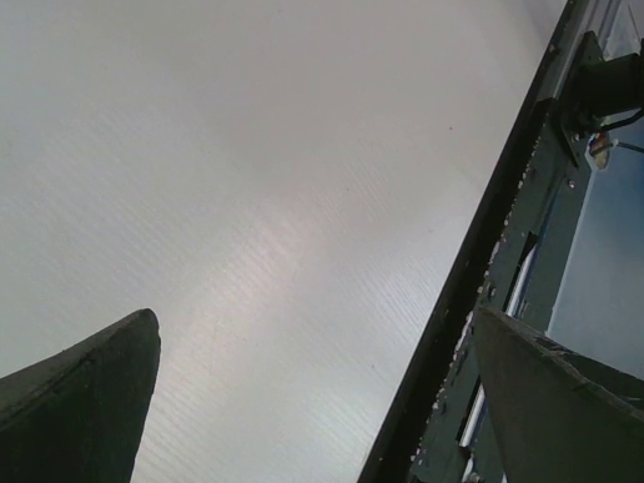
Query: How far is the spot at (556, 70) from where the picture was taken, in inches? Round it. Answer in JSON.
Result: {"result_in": 24}
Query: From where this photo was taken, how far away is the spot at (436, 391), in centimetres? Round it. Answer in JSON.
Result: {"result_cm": 40}
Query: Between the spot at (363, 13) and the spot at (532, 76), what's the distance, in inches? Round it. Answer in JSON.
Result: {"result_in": 11}
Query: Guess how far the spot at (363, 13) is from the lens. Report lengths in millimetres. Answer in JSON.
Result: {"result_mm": 384}
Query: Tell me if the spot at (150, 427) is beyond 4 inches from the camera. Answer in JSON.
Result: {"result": true}
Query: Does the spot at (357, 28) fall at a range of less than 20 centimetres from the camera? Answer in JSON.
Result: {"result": false}
